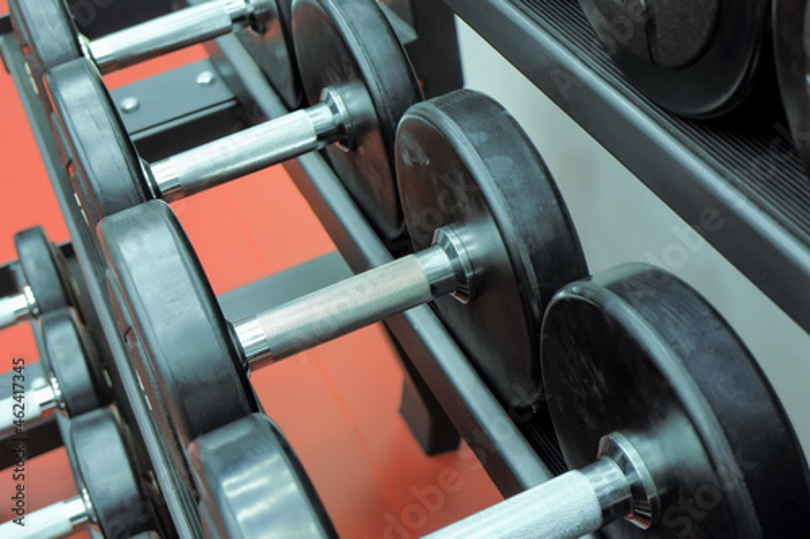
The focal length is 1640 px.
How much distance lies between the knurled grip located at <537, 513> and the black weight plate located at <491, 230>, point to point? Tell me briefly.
roughly 18.4 cm
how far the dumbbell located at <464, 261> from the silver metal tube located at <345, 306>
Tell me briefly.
Around 7.7 cm.
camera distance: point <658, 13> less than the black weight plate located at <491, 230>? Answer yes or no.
Yes
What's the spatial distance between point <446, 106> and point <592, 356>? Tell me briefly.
roughly 18.6 cm
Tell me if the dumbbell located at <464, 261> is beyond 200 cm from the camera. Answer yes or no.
No
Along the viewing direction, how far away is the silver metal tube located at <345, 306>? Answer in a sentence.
The camera is 95.2 cm from the silver metal tube located at <345, 306>.
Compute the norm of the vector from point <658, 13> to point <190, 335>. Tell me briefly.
Somewhere around 27.8 cm.
